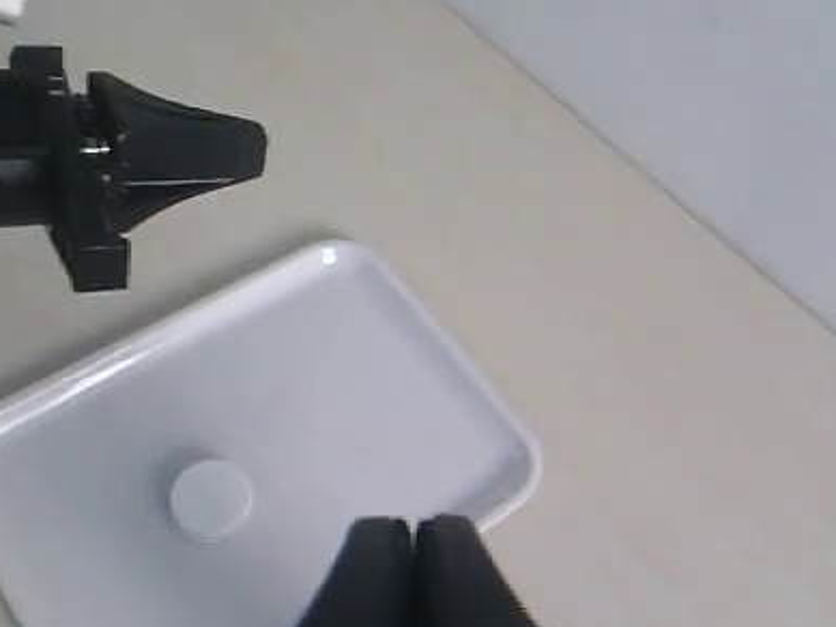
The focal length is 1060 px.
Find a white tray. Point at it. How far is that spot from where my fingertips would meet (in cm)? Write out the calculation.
Where the fingertips would meet: pixel (417, 598), depth: about 12.0 cm
White tray: pixel (155, 503), depth: about 52.3 cm
Ahead = object depth - fingertip depth = 52.3 - 12.0 = 40.3 cm
Right of the fingertips: about -12.4 cm
Down from the fingertips: about 6.6 cm
Distance = sqrt(ahead^2 + right^2 + down^2) = sqrt(40.3^2 + (-12.4)^2 + 6.6^2) = 42.7 cm
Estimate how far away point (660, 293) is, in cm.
64.2
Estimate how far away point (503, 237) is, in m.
0.644
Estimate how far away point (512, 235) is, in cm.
64.6
